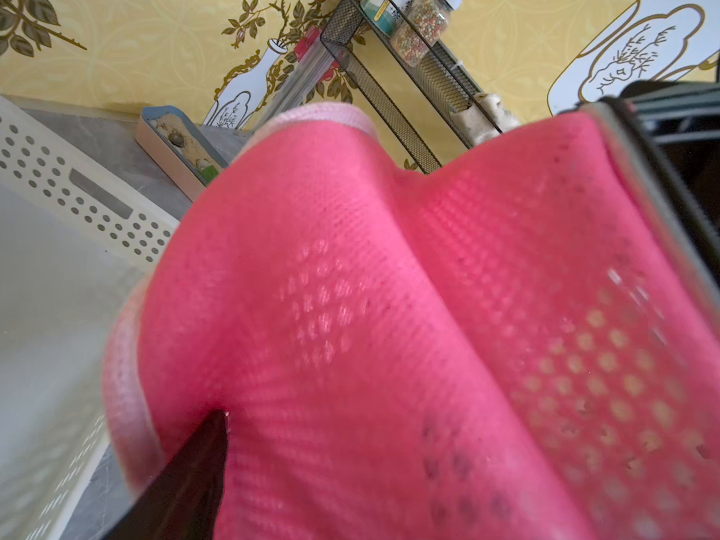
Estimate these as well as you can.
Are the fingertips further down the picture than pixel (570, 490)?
No.
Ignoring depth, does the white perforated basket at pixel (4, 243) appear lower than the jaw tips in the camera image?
No.
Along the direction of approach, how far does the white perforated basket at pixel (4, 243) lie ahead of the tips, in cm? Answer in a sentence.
Measured along the approach axis, the fingertips are short of the white perforated basket at pixel (4, 243) by 22.1 cm.
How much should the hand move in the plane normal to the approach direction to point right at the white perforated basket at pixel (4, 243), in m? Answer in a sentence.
The in-plane displacement from the gripper axis to the white perforated basket at pixel (4, 243) amounts to 0.305 m left and 0.057 m down.
